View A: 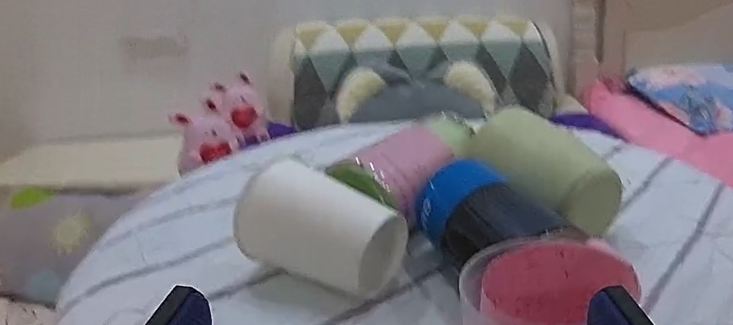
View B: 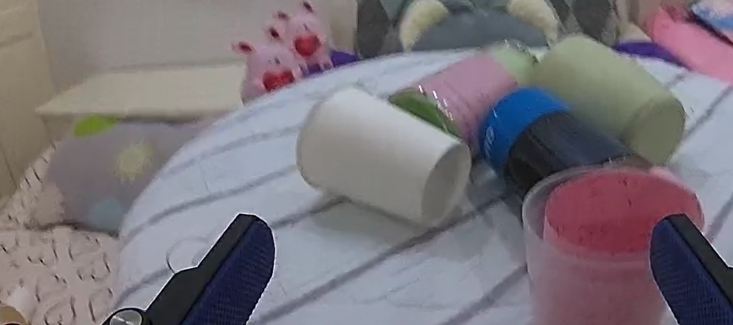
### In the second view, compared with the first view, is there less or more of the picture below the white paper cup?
more

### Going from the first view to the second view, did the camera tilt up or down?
down

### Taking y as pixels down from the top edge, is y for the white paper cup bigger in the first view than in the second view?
yes

